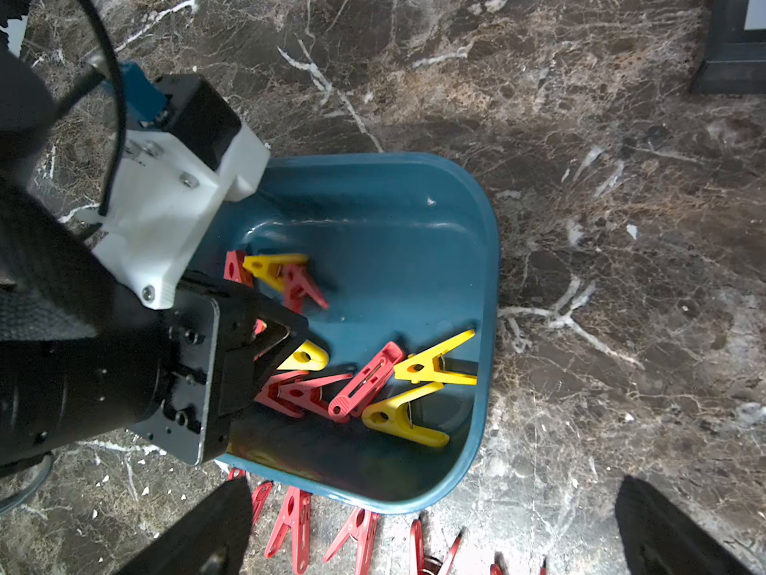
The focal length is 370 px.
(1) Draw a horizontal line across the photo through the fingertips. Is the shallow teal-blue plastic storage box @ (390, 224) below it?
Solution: No.
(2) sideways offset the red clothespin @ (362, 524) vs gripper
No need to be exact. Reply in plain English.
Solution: It's 44 mm to the left.
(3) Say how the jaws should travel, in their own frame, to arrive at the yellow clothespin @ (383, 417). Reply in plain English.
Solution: In the end effector's own frame, reaching the yellow clothespin @ (383, 417) takes a move of 32 mm to the left, 90 mm down and 114 mm forward.
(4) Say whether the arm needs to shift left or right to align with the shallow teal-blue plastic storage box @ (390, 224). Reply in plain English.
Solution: Left for the shallow teal-blue plastic storage box.
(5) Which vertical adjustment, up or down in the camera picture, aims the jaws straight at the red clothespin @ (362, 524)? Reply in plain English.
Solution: Down, as the camera sees it.
